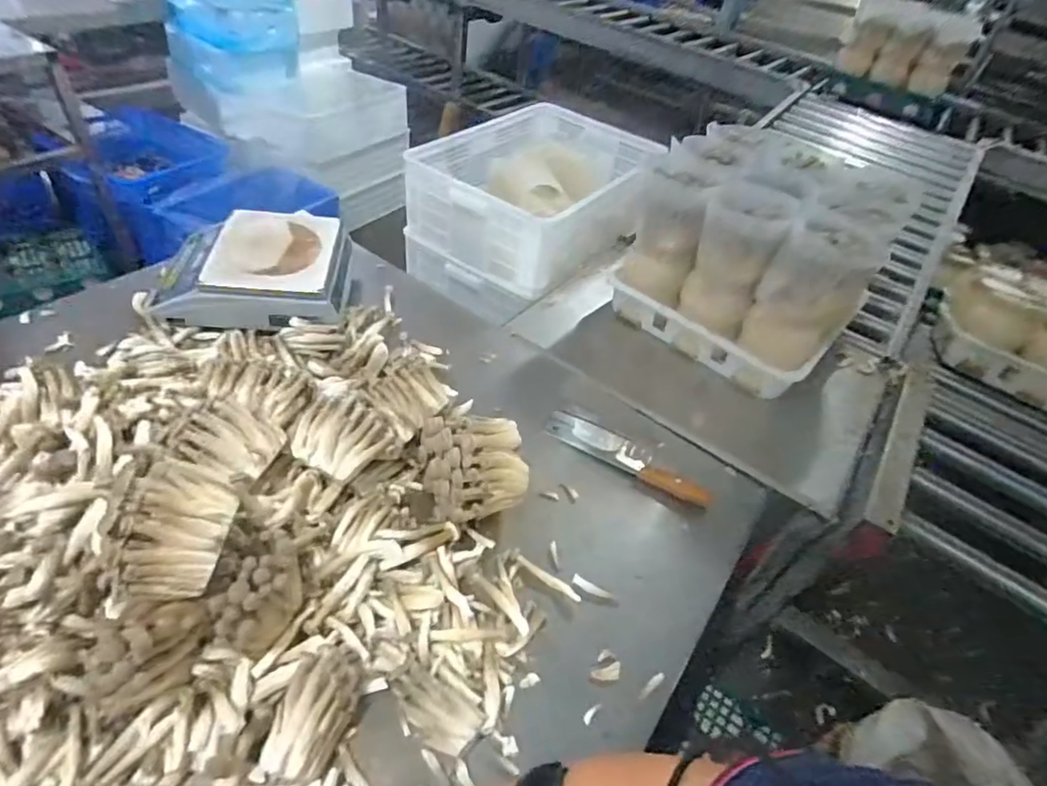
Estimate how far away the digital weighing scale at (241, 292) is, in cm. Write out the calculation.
Opposite edges: (163, 271), (347, 281)
Actual size ≈ 35.4 cm
Size in pixels = √((347 − 163)² + (281 − 271)²) = 184 px
Focal length ≈ 570 px
Depth = focal length × actual size ÷ size in pixels = 570 × 35.4 ÷ 184 = 109.7 cm
